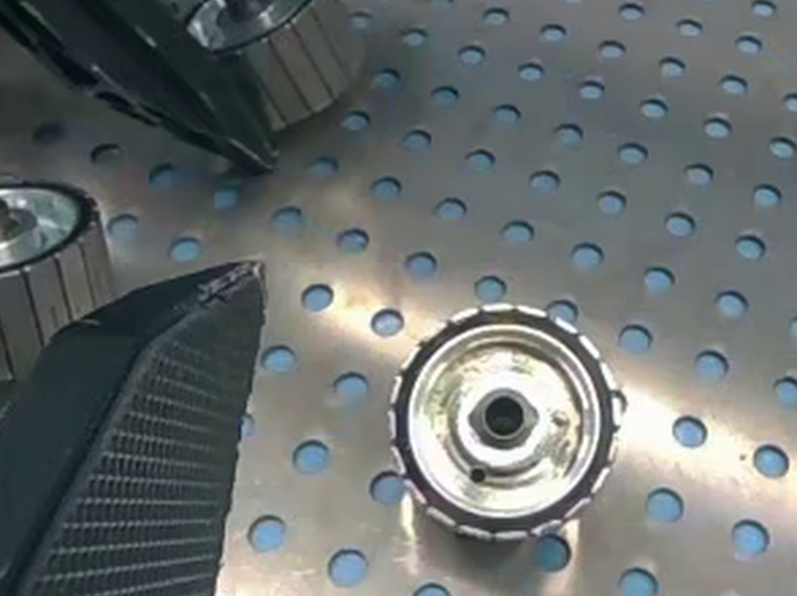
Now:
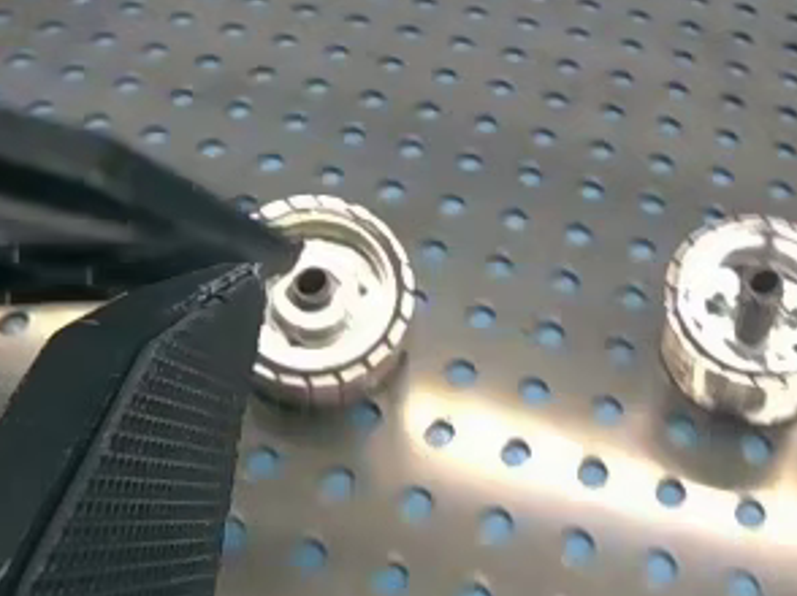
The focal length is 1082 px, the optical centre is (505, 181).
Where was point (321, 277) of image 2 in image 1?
[514, 407]
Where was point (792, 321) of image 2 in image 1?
out of view
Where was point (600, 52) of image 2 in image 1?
out of view
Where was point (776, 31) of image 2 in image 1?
out of view
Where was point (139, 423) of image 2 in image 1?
on the gripper
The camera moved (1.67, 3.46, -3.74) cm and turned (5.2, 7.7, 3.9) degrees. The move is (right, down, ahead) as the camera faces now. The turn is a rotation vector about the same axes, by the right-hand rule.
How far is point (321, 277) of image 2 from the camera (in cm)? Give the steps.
Same point in image 1: (514, 407)
Lens distortion: small
Without the rotation = (514, 407) rotated by (-5.2, -7.7, -3.9) degrees = (386, 518)
Parallax in y = 518 - 277 = 241 px
Pixels from centre = 518 - 181 = 337 px
Depth = (focal length × move down - pixels from centre × move ahead) / parallax = (1082 × 3.46 - 337 × (-3.74)) / 241 = (3743.72 - (-1260.38)) / 241 = 5004.1 / 241 = 20.8 cm
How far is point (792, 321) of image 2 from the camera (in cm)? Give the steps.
Same point in image 1: out of view, so can't triangulate
Depth ≈ 21.8 cm
